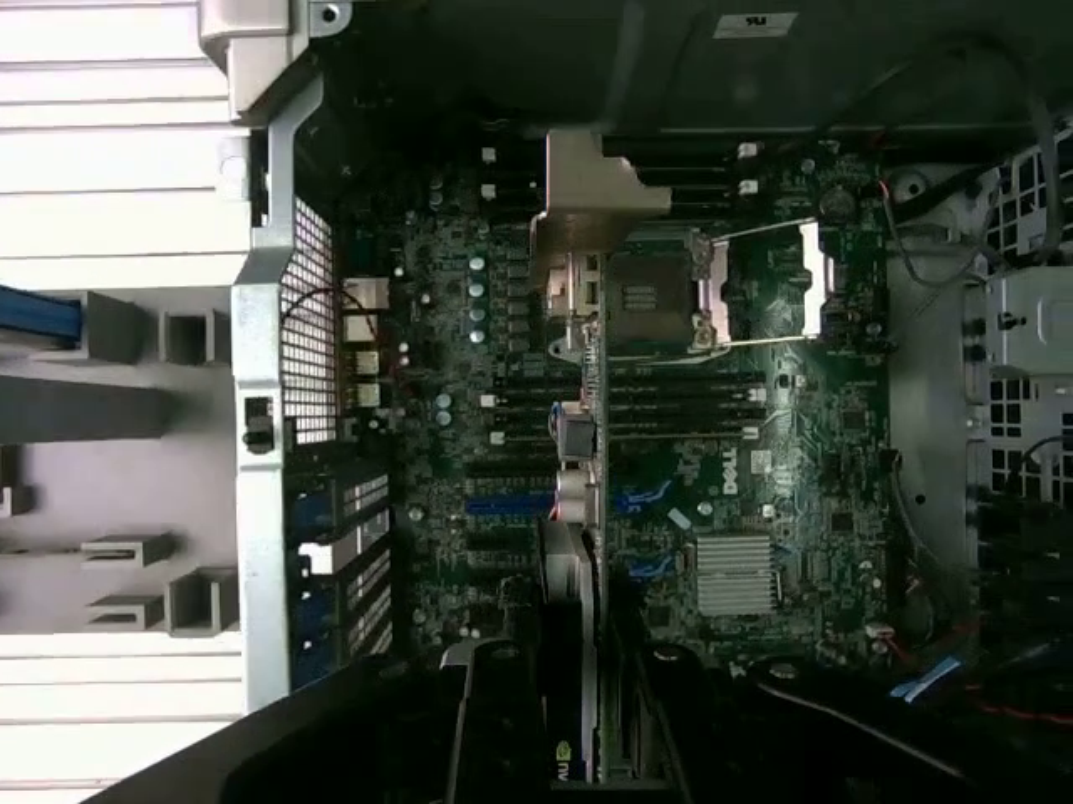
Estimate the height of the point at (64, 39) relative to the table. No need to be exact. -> Approx. 0cm
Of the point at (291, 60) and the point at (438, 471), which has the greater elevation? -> The point at (291, 60)
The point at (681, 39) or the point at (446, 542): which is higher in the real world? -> The point at (681, 39)
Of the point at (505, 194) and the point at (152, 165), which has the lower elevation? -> The point at (152, 165)
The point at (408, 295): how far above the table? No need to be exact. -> Approx. 2cm
